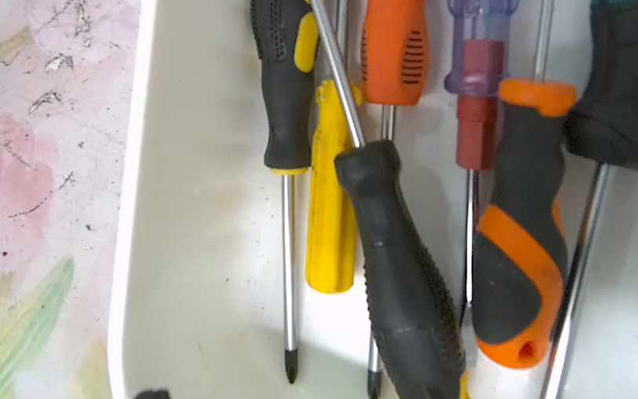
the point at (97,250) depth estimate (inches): 9.6
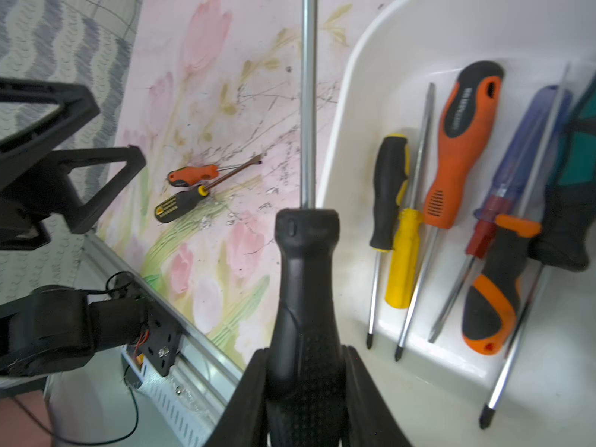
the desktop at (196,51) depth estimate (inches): 15.2
